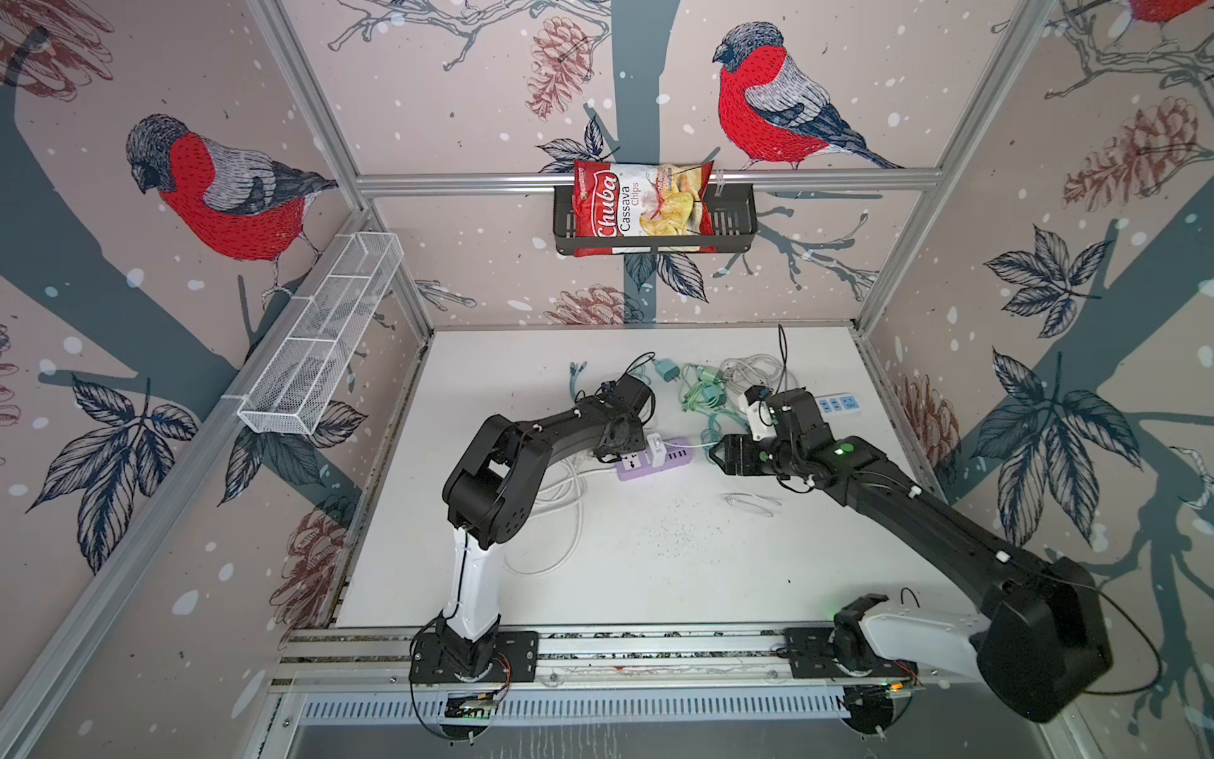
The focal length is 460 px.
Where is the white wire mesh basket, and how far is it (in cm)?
(290, 387), 72.2 cm
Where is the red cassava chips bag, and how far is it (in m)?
(619, 207), 0.908 m
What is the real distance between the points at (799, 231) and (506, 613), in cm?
102.1
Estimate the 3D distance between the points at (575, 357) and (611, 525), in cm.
46.1
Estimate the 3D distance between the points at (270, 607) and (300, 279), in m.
0.55
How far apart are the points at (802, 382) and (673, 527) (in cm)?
49.2
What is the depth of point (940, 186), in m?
0.97
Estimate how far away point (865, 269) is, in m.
1.17
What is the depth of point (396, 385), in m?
1.19
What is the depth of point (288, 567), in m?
0.77
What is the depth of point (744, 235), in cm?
97.2
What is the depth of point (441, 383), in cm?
116.9
